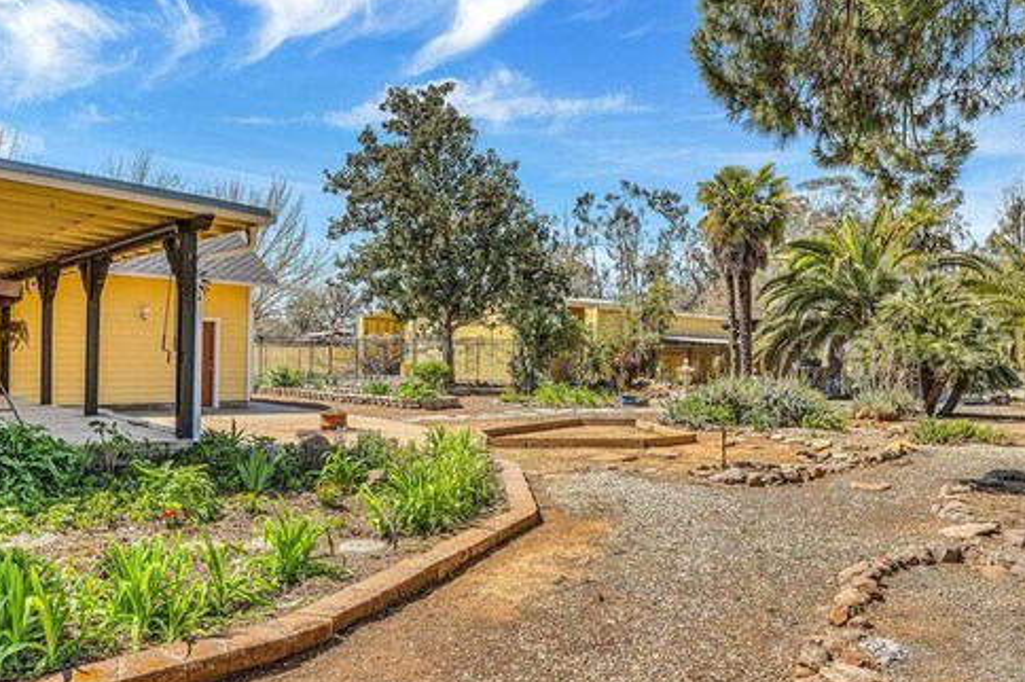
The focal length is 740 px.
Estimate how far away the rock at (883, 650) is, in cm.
341.4
